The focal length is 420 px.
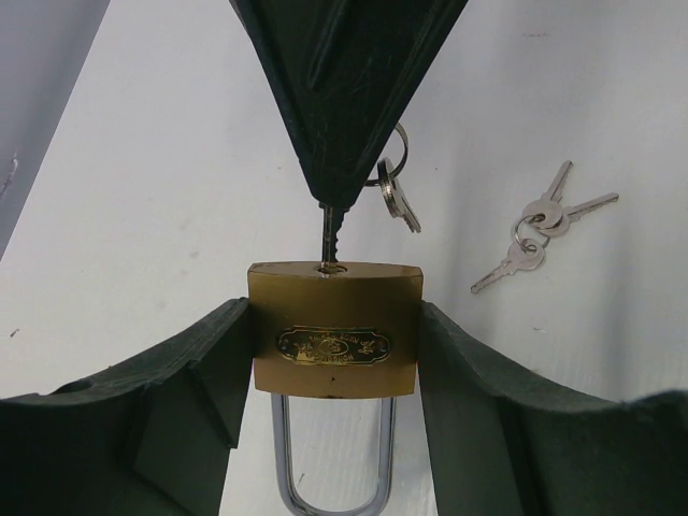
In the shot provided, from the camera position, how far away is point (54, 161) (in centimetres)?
44.5

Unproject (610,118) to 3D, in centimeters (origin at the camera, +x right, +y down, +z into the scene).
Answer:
(14.5, -7.9, 23.0)

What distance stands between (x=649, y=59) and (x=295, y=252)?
0.236 metres

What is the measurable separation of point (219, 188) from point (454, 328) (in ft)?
0.881

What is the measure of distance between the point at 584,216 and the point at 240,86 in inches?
11.37

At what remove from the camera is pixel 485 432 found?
0.225ft

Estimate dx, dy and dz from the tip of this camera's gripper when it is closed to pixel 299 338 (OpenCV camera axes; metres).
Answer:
(-0.011, 0.008, -0.013)

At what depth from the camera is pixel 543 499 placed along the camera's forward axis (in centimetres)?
5.6

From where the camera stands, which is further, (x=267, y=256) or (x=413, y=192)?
(x=267, y=256)

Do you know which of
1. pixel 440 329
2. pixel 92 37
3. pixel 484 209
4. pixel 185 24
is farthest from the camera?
pixel 92 37

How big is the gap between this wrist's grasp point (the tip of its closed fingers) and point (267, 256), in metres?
0.158

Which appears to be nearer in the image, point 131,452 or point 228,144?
point 131,452

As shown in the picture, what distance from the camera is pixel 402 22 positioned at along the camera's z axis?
101 millimetres

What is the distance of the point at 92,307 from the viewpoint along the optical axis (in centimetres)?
35.5

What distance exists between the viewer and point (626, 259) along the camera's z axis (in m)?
0.208

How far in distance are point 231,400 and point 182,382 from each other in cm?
3.5

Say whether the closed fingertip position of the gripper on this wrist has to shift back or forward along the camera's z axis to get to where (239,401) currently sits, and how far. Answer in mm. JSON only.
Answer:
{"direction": "back", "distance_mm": 26}

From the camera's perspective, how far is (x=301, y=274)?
133 millimetres

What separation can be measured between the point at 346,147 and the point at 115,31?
50.3cm

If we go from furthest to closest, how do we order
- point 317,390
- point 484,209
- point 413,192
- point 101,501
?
point 413,192
point 484,209
point 317,390
point 101,501

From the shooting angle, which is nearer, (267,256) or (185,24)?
(267,256)

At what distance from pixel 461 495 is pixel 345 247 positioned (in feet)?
0.656

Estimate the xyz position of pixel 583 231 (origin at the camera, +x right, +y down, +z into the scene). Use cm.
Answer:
(12.3, -1.6, 22.0)

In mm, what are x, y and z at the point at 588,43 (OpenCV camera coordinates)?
(143, -130, 247)

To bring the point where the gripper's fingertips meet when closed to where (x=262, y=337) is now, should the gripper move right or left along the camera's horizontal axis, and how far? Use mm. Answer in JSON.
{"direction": "left", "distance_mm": 24}

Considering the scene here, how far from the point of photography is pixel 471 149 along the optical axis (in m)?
0.258

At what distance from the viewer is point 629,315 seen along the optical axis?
201 millimetres
